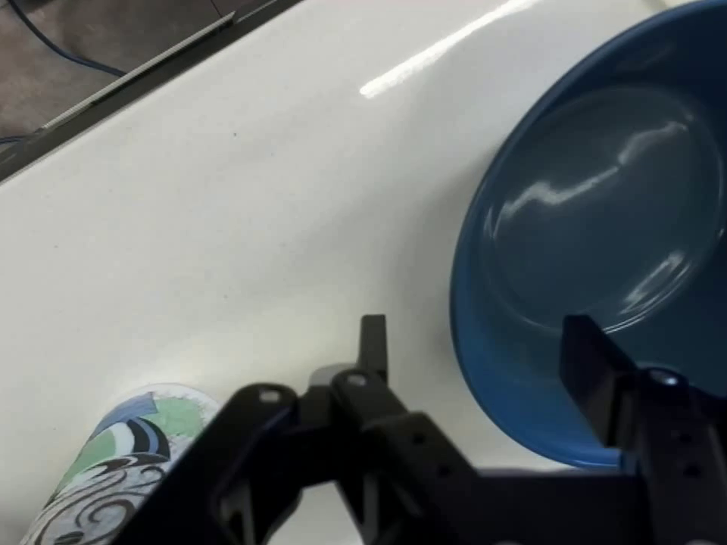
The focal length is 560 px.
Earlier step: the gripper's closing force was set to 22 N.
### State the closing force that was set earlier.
The closing force was set to 22 N.

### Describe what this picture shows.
A dark gripper is above a glossy white table with a blue bowl on the right and a patterned cup-like object at the lower left.

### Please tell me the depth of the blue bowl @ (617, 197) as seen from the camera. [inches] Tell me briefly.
Its depth is about 8.8 in.

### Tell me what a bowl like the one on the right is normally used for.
Holding or serving food

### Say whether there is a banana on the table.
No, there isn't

